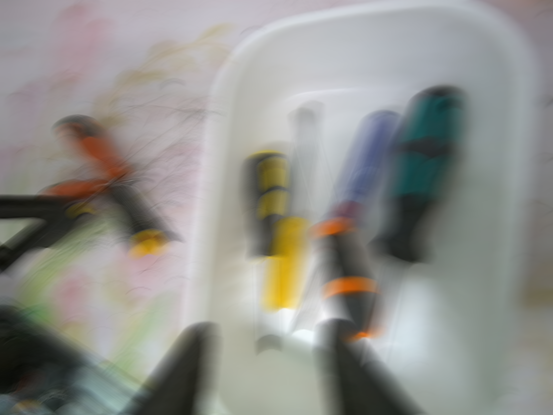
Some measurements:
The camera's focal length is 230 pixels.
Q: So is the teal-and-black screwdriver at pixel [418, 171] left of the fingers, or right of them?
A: Right.
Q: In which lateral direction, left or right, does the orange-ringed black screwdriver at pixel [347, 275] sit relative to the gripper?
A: Right.
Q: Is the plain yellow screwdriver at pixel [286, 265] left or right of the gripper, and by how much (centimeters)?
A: Right by 1.6 cm.
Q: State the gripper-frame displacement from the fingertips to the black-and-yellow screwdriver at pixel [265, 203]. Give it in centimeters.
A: Left by 0.1 cm, up by 0.1 cm and forward by 10.9 cm.
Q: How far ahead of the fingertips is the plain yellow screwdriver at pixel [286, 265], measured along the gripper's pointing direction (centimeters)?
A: About 8.5 cm.
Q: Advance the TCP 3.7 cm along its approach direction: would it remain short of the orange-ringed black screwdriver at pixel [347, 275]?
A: Yes.
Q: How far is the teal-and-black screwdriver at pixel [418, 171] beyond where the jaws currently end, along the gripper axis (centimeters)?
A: About 7.9 cm.
